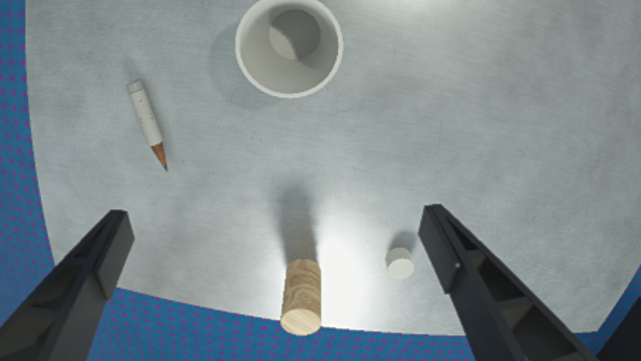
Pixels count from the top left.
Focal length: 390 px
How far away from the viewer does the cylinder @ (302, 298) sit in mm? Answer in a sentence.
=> That's 385 mm.
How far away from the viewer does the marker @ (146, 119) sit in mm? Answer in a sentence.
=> That's 351 mm.
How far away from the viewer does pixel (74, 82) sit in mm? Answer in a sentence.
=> That's 347 mm.
